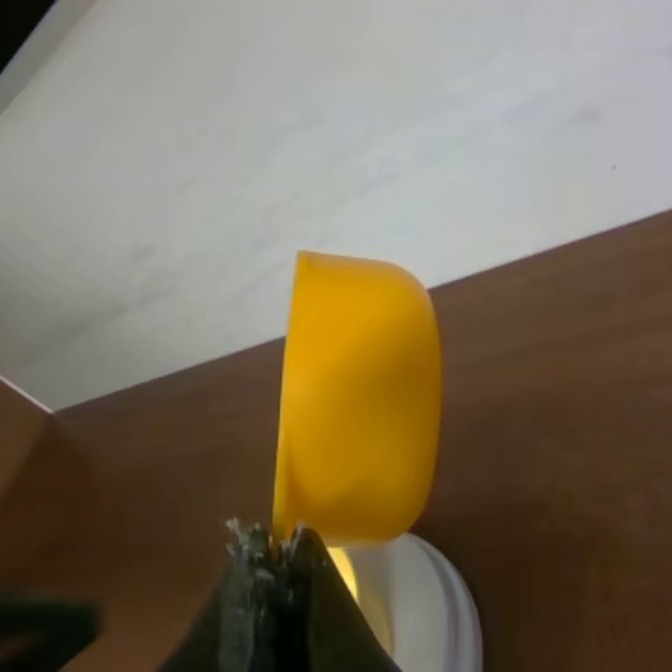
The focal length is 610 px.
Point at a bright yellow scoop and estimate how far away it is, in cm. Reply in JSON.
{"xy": [361, 389], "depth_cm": 10.7}
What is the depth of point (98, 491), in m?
0.757
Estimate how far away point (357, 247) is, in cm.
57.0
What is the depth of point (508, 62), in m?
0.405
